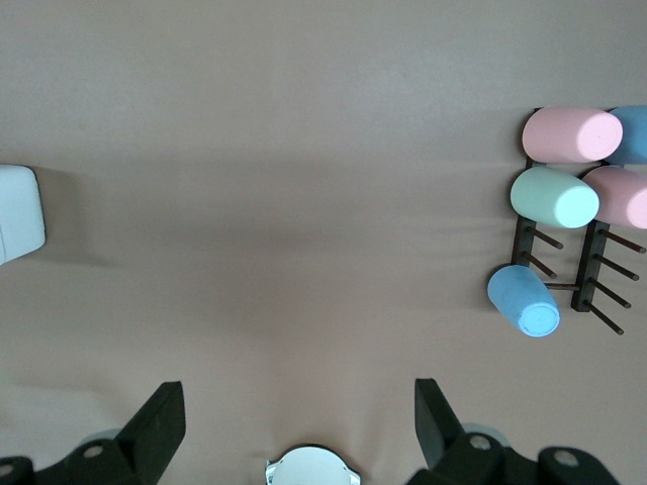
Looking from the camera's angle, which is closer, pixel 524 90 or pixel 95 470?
pixel 95 470

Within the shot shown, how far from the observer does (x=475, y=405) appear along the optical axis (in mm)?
709

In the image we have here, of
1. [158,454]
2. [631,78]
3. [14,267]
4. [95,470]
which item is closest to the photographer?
[95,470]

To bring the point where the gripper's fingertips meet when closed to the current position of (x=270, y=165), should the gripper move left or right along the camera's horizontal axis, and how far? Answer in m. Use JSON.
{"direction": "left", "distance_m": 0.075}

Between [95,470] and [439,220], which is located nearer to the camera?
[95,470]

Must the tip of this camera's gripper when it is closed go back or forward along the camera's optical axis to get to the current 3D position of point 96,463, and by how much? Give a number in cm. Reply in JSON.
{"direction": "back", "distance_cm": 6.5}

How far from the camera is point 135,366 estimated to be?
2.435ft

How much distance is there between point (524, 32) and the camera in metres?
0.53

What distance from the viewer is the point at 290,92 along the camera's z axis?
57.5cm

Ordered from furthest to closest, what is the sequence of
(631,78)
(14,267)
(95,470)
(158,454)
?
(14,267), (631,78), (158,454), (95,470)

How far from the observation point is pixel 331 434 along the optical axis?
754 millimetres

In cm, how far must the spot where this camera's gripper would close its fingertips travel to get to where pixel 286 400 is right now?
62.4

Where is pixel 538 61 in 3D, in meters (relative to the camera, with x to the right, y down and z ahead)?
(0.294, -0.253, 0.536)

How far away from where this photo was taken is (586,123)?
0.45 meters

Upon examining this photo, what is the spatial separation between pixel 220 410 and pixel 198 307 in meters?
0.22

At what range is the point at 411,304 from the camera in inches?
25.97

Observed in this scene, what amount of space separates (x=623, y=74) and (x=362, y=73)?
0.36 meters

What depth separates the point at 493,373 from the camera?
2.251 feet

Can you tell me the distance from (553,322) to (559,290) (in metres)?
0.14

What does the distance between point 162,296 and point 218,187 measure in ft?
0.75

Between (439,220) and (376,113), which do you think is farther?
(439,220)

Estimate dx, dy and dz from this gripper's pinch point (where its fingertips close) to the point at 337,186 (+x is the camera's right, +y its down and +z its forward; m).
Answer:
(0.028, -0.150, 0.446)

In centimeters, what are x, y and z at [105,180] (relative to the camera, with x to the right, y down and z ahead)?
(-36.1, -10.5, 63.7)

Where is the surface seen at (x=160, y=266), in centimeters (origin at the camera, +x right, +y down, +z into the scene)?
(-28.7, 3.8, 67.5)

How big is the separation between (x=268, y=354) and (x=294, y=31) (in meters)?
0.53

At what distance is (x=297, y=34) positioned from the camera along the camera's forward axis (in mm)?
551

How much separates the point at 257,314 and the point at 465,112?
1.535 ft
